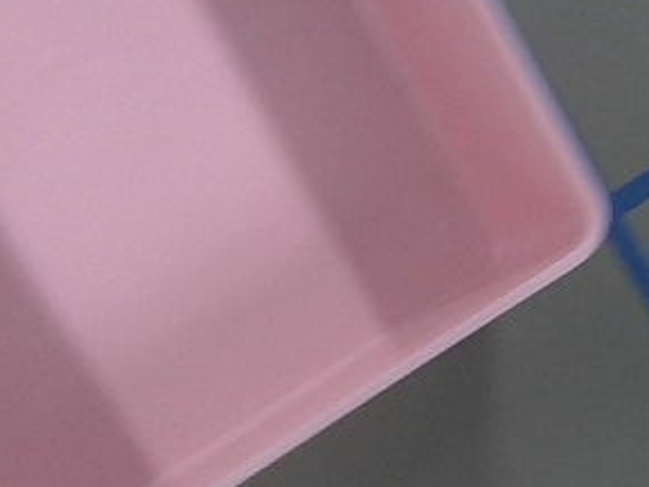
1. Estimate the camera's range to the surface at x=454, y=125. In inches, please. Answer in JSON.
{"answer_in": 15.0}
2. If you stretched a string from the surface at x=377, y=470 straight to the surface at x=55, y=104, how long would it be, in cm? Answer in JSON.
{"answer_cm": 17.8}
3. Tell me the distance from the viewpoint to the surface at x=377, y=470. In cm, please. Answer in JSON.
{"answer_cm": 39.0}
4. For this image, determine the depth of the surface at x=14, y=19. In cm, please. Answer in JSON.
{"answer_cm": 39.9}
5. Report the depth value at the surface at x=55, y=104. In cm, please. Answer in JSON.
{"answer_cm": 39.5}
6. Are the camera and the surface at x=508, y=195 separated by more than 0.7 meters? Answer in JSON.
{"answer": false}
